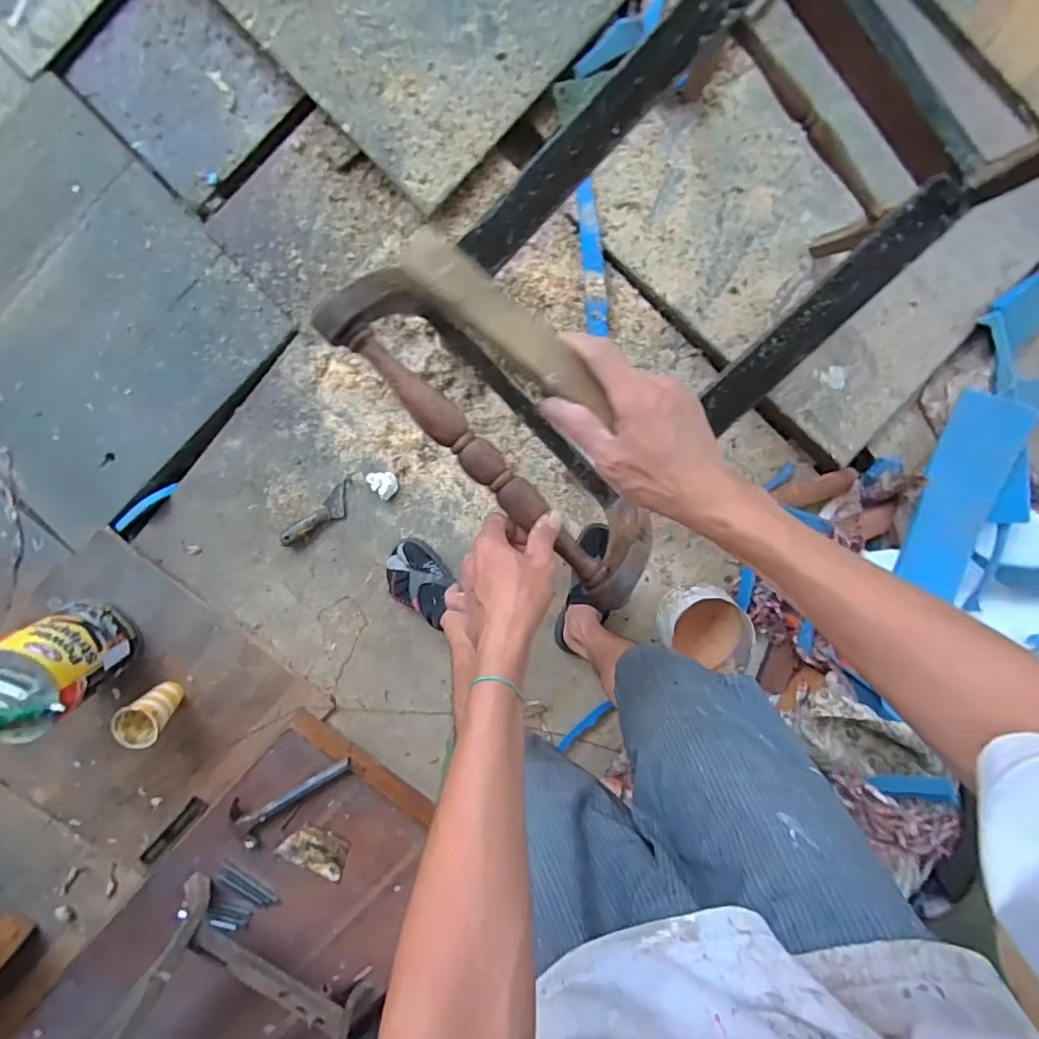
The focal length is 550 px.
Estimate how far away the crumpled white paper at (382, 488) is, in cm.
103.2
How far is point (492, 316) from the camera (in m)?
0.337
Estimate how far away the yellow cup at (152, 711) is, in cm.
105.1
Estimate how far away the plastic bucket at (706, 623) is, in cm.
103.3
